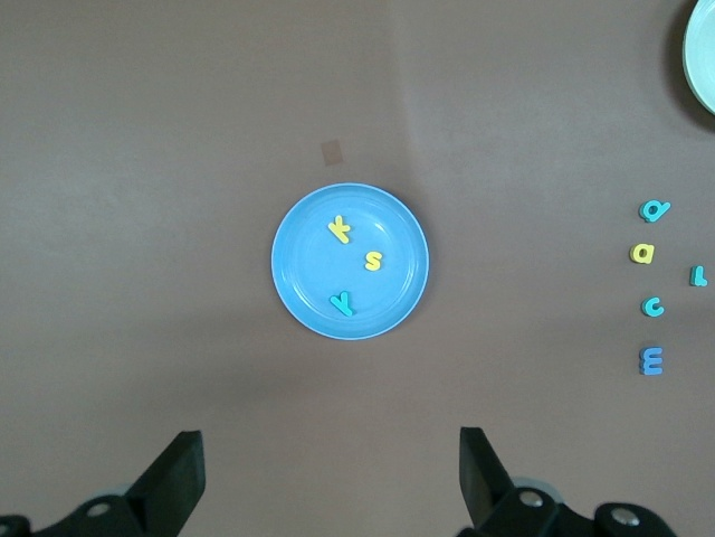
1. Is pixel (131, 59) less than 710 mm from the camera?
Yep
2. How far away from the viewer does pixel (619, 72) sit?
530 mm.
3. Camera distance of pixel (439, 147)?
I'd estimate 546 mm.
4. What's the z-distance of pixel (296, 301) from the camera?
It's about 559 mm away.
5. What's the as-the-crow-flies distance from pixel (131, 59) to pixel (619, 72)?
~611 mm
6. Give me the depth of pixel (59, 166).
It's roughly 562 mm from the lens.
